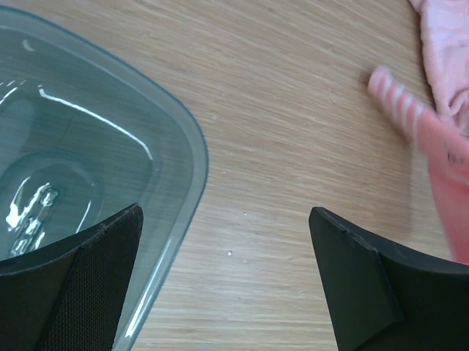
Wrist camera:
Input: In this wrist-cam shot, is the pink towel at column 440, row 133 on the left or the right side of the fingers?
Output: right
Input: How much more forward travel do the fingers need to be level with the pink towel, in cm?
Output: ~21.6cm
